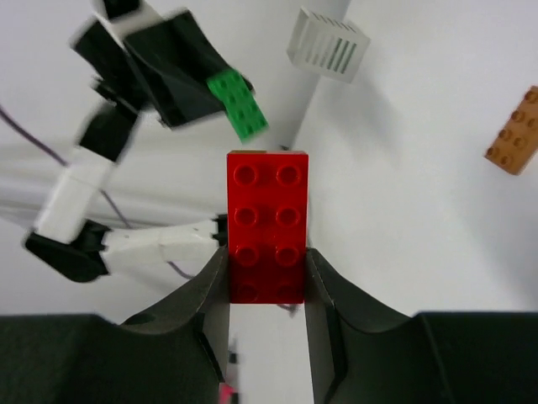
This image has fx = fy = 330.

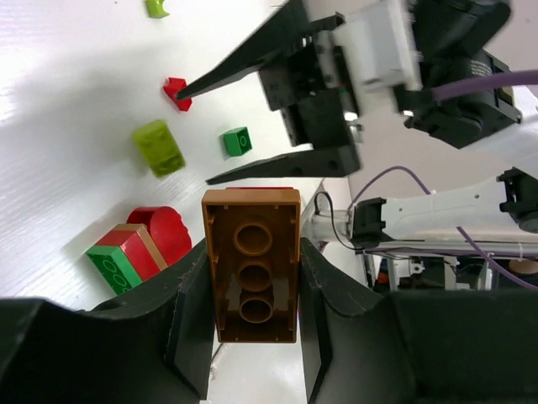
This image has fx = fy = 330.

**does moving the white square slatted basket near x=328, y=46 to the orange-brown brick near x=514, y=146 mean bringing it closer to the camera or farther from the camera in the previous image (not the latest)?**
Closer.

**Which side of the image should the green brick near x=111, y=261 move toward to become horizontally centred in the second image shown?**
Right.

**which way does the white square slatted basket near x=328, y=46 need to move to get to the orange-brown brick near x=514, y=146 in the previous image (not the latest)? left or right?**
Right.

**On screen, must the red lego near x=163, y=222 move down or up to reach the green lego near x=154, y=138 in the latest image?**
Up.

